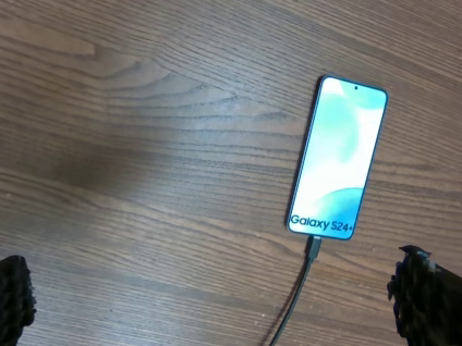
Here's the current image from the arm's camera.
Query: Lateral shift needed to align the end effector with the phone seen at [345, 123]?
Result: right: 0.139 metres
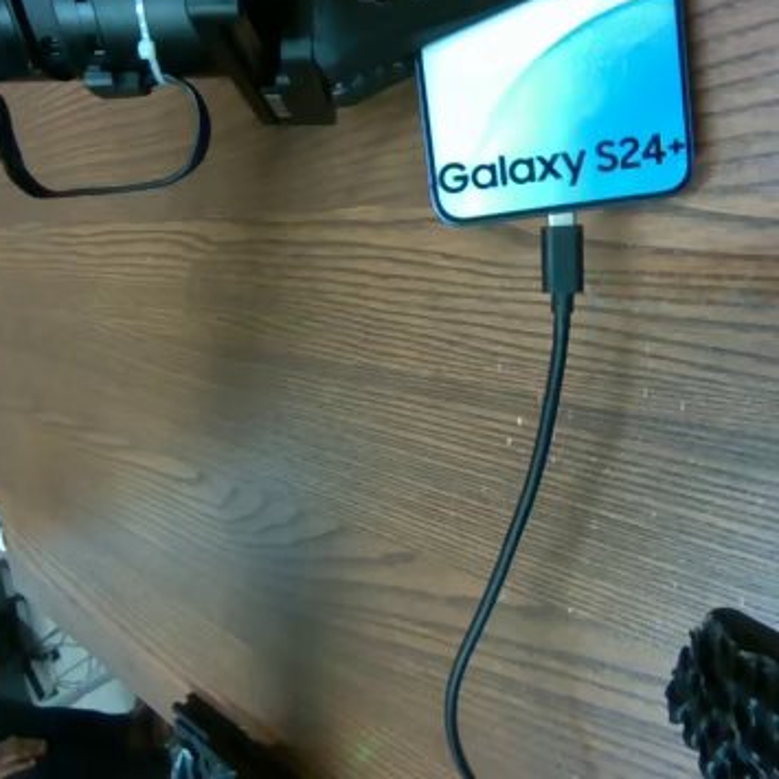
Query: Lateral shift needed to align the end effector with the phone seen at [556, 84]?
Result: right: 0.058 metres
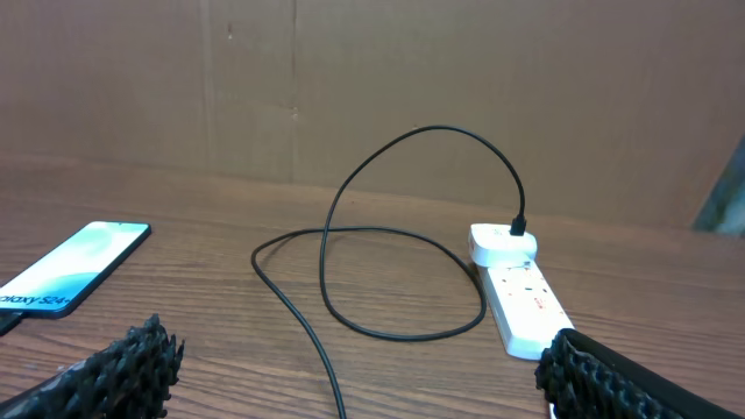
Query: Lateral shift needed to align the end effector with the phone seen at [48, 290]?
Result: left: 0.303 metres
